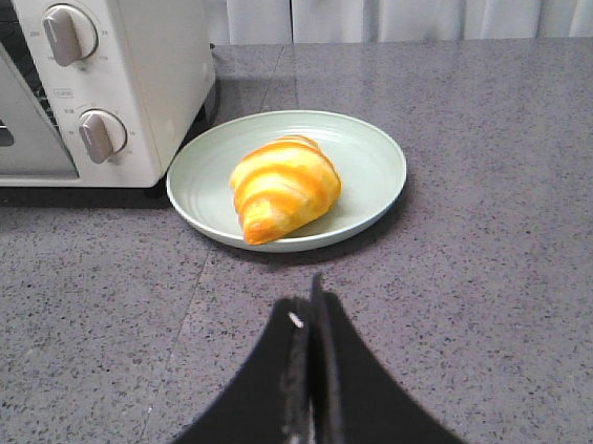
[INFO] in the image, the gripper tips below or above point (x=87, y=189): below
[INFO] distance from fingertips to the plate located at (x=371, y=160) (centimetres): 35
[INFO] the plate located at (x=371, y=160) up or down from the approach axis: down
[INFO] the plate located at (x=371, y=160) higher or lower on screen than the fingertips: higher
